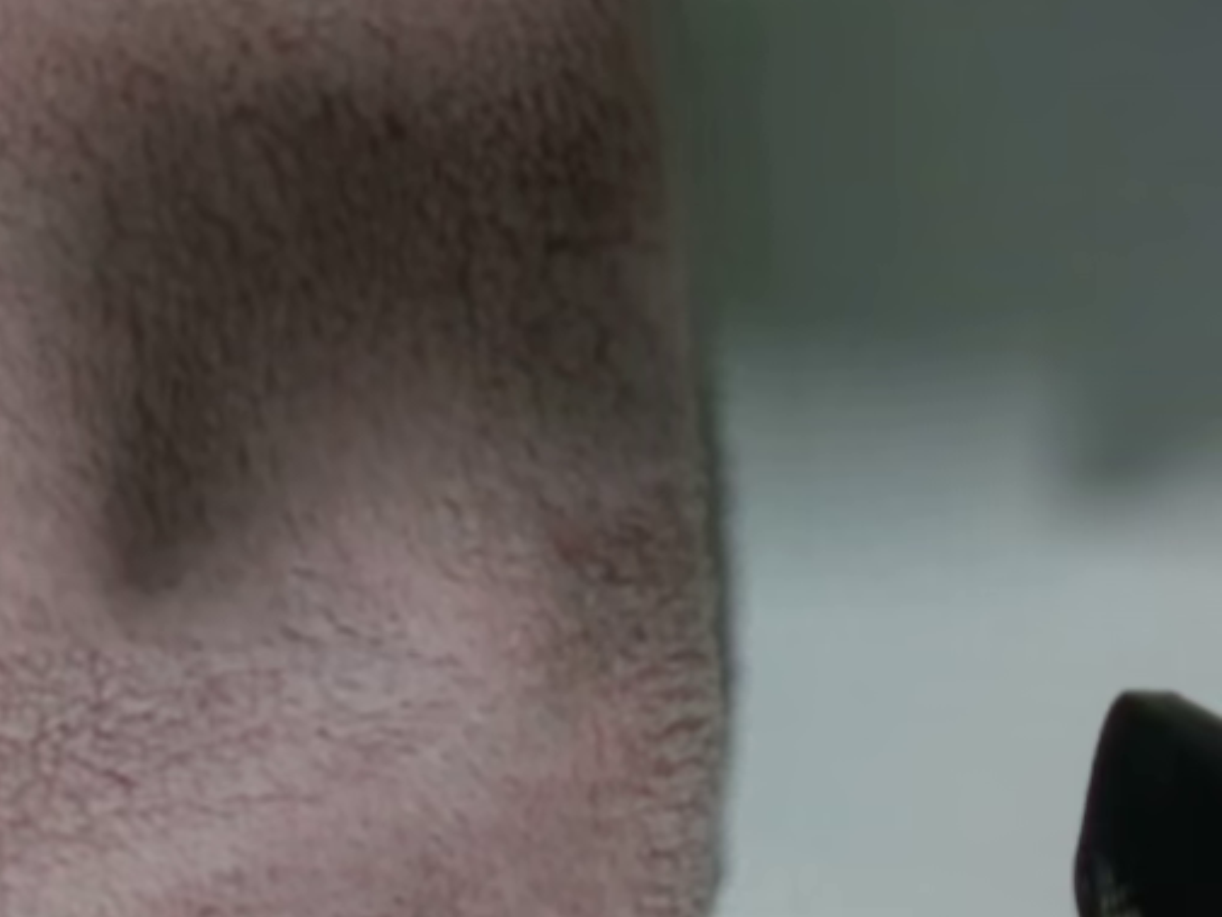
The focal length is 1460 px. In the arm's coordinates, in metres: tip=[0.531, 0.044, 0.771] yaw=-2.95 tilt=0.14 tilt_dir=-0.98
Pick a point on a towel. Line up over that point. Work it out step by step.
Towel: at (187, 422)
Spot straight below the gripper: (506, 677)
Offset right in the picture ≈ -0.033 m
Offset up in the picture ≈ 0.027 m
Picture right, in the arm's axes = (cos(yaw), sin(yaw)) = (cos(-2.95), sin(-2.95)) = (-0.982, -0.190)
Picture up, in the arm's axes = (-sin(yaw), cos(yaw)) = (0.190, -0.982)
Move = offset right × picture right + offset up × picture up = -0.033 × (-0.982, -0.190) + 0.027 × (0.190, -0.982) = (0.038, -0.020) m
New position = tip + move = (0.531, 0.044) + (0.038, -0.020) = (0.569, 0.024) m
Distance to move = √(0.038² + (-0.020)²) = 0.043 m
Lined up to begin with (within 0.02 m)? 0.043 ≥ 0.02, so no
